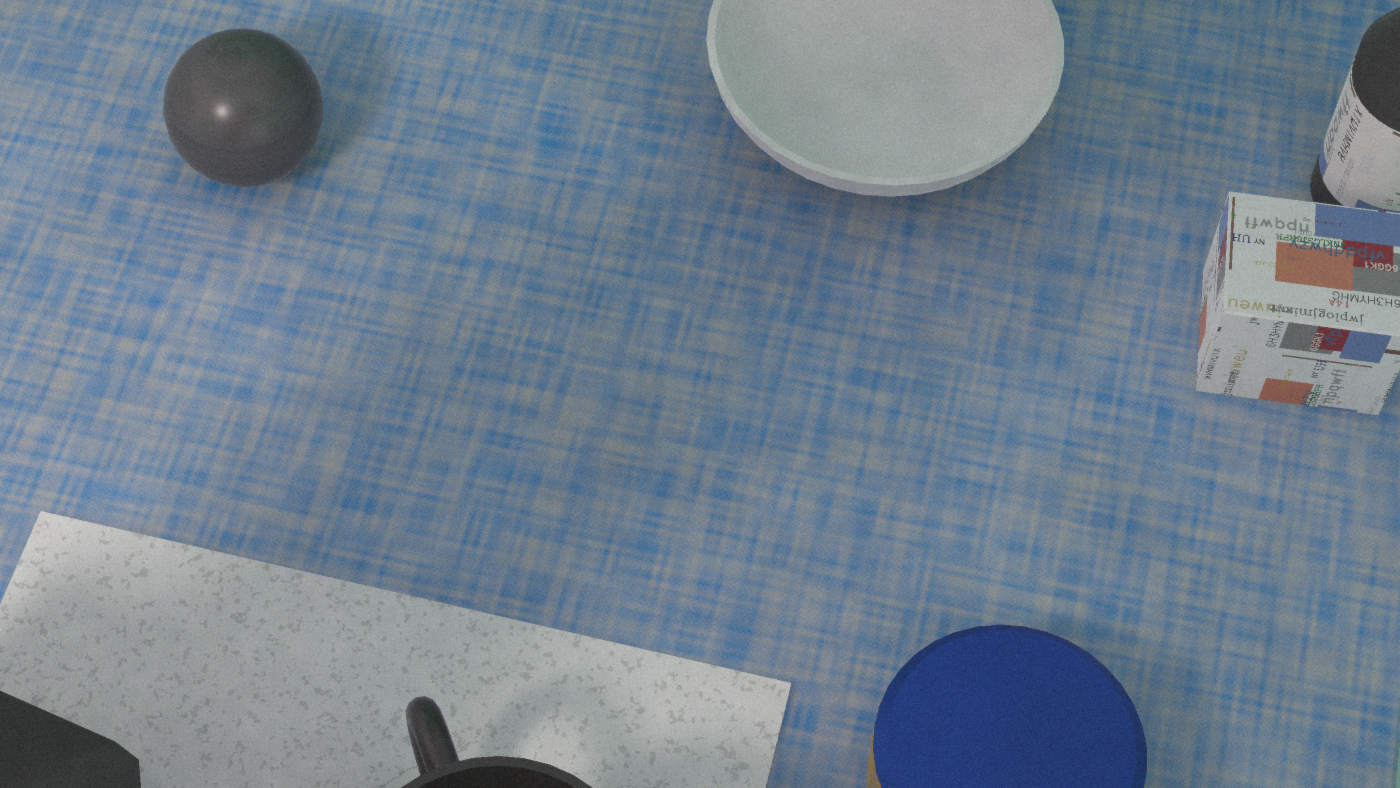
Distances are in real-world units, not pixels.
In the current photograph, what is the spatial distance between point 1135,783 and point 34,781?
0.331 meters

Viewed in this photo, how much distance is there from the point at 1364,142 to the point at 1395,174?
1.6cm

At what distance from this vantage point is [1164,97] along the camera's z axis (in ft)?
3.163

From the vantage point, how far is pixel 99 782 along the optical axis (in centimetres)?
68.6

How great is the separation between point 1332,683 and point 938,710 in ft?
0.463

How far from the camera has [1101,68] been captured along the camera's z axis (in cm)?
97.1

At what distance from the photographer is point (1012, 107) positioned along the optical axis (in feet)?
3.095

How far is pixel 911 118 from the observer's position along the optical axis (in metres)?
0.952

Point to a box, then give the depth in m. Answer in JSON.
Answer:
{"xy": [1301, 304], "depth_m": 0.855}

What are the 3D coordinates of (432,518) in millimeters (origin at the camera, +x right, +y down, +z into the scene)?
(-91, 42, 865)

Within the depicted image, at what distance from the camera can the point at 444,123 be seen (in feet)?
3.123

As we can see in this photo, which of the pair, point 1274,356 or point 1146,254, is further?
point 1146,254

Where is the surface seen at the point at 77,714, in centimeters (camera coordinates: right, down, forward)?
(-20.1, 10.3, 82.3)

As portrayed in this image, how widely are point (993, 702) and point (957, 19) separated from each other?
29.6 cm

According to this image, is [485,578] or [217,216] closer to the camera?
[485,578]

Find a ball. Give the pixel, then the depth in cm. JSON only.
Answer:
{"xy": [243, 107], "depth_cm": 89.1}

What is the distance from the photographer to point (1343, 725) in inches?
32.72

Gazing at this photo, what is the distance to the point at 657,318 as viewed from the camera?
909mm
